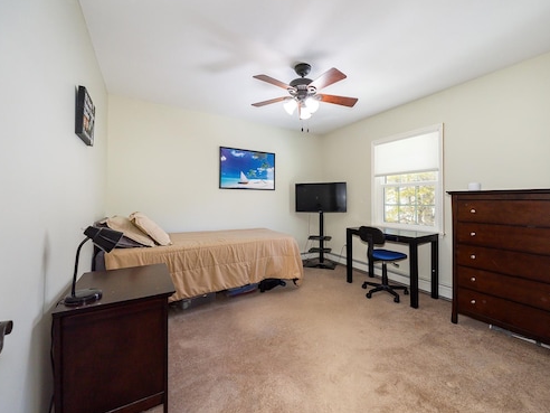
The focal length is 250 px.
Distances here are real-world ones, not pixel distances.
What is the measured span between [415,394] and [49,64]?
8.99 ft

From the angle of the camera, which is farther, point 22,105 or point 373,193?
point 373,193

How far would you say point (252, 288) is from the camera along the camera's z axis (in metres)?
3.27

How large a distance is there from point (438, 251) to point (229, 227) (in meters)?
3.12

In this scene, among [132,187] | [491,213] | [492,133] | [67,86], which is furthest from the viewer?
[132,187]

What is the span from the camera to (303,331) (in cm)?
226

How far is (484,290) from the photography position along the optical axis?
209cm

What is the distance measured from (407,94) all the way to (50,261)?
3790 mm

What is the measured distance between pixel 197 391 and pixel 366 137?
3999 millimetres

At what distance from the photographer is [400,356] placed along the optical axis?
1851 millimetres

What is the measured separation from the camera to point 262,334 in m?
2.25

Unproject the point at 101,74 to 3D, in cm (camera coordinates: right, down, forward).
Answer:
(-188, -142, 294)

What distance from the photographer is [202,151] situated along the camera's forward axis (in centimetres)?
412

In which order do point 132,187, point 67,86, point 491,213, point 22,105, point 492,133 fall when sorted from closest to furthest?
point 22,105
point 67,86
point 491,213
point 492,133
point 132,187

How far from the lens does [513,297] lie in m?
1.90

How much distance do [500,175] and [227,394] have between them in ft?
10.6

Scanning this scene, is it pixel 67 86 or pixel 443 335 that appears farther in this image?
pixel 443 335

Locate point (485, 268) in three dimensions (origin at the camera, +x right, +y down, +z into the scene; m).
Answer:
(1.89, 0.55, 2.09)

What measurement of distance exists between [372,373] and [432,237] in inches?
74.0

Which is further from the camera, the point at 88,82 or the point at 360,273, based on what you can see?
the point at 360,273

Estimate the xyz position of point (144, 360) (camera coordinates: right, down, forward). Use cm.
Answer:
(-65, 79, 129)

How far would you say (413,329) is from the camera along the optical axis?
2233 mm

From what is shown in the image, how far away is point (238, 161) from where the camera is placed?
4.36 meters
